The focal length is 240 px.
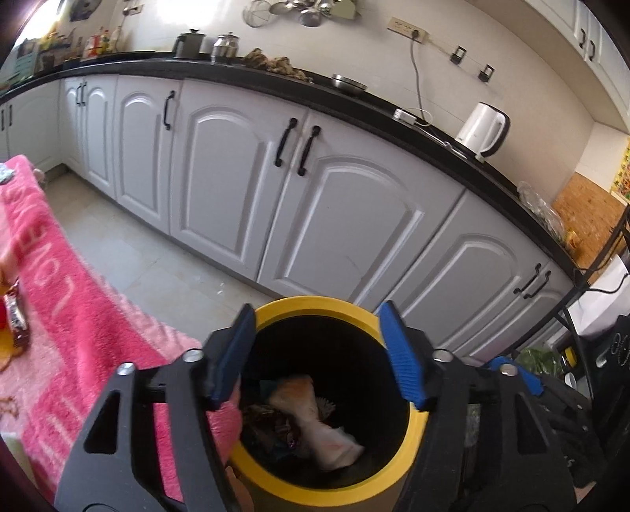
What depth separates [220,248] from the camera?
2.602 feet

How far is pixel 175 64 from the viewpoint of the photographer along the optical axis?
1.439 ft

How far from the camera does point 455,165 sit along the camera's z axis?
43.2cm

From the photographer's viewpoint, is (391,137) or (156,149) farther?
(156,149)

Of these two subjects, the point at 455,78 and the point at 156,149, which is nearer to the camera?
the point at 156,149

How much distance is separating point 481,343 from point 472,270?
385 millimetres

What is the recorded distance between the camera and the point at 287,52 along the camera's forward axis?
819 millimetres

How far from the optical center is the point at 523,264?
1.657 feet

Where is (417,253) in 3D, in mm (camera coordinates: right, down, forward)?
(269, 6, 595)

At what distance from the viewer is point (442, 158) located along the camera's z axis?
434 mm

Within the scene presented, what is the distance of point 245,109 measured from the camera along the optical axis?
0.502 m

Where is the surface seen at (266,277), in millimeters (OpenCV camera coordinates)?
(-165, 90, 806)

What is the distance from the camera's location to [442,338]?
74.8cm

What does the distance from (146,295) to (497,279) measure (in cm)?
117.5

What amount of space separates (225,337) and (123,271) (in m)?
0.986

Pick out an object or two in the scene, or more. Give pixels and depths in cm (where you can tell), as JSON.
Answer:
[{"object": "pink towel", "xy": [71, 299]}, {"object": "trash", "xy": [315, 417], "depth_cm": 36.1}, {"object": "white kettle", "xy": [482, 131], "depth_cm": 64.7}, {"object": "yellow bin", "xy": [315, 305], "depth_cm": 32.5}]

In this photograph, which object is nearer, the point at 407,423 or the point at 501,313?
the point at 407,423

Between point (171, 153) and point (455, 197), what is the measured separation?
81.4 centimetres
